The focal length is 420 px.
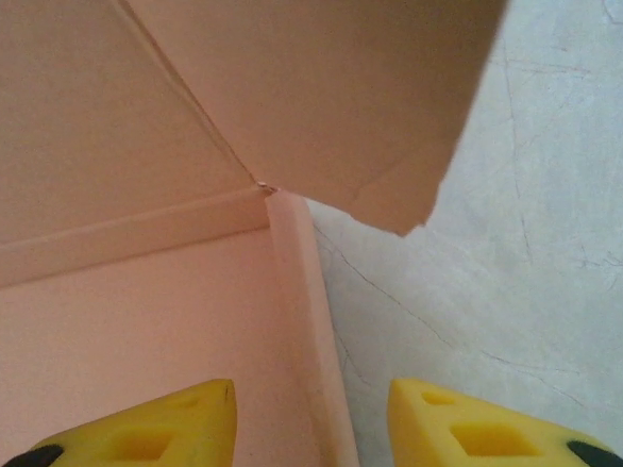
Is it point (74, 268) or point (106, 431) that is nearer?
point (106, 431)

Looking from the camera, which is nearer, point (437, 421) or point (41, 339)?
point (437, 421)

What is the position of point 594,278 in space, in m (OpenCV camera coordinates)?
(0.082, 0.013, 0.120)

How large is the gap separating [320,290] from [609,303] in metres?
0.08

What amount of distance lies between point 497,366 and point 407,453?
5.7cm

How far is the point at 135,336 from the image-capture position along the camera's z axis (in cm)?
13.5

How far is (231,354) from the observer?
0.13 meters

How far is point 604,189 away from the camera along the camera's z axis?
0.400 feet

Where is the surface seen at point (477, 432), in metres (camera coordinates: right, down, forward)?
(0.028, 0.034, 0.071)

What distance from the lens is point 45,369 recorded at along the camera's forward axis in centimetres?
13.8

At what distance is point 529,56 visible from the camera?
0.418ft

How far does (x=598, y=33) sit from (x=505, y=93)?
0.102ft

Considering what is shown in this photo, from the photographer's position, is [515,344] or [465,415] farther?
[515,344]

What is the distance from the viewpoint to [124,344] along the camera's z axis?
13.5 centimetres

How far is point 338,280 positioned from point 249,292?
0.093ft

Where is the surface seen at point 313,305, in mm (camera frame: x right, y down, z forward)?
(0, 22, 125)

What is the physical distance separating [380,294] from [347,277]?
1.1 centimetres

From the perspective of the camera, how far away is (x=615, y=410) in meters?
0.12

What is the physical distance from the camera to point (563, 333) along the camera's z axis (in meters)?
0.12

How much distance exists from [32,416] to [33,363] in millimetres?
18

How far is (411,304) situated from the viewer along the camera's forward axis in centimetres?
12.6
